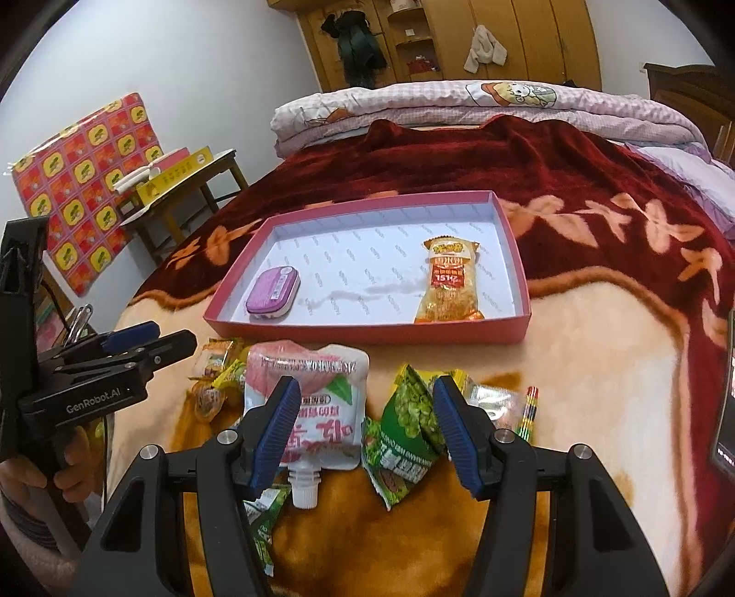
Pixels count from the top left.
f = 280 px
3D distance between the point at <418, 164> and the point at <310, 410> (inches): 19.1
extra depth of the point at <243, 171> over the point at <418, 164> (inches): 50.9
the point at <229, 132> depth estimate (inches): 61.8
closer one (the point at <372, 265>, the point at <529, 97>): point at <372, 265>
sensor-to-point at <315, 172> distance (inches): 22.8
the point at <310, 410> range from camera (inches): 5.9
